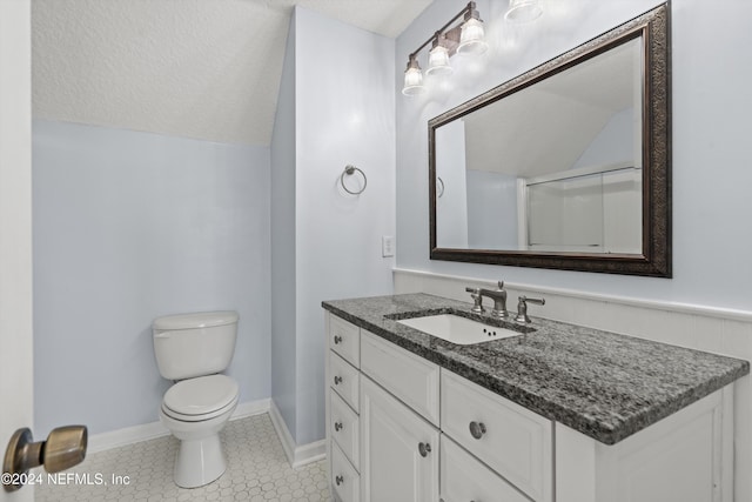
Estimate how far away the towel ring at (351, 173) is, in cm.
200.2
